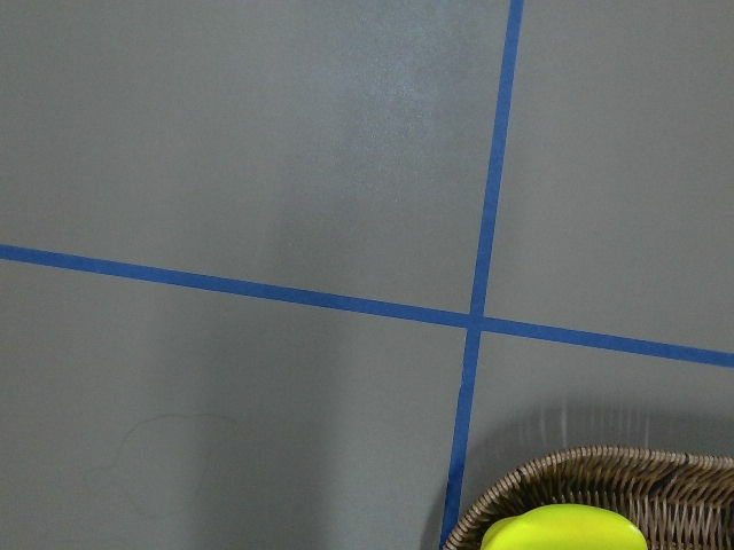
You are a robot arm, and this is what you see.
the point at 669,197 distance from lens:
15.3in
distance from camera to the point at 688,433:
14.6in
true distance the point at 397,392 to the point at 669,197:
9.7in
the point at 449,520 depth estimate:
14.2in
the point at 273,24 / the point at 432,148 distance:
6.0in
the point at 273,24 observed depth:
15.7in
depth of the point at 432,148:
15.4in
